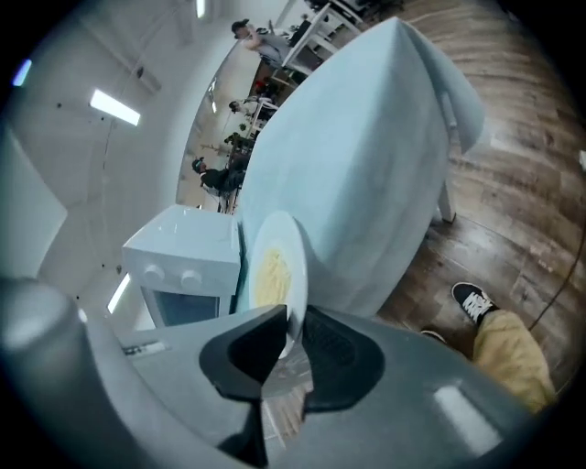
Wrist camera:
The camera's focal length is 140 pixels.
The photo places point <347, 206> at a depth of 0.09 m.
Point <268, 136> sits 0.33 m from the camera.
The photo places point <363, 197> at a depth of 0.08 m.
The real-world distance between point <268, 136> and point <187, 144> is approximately 3.82 m.
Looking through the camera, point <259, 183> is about 0.30 m away.
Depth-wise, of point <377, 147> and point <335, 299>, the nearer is point <377, 147>.
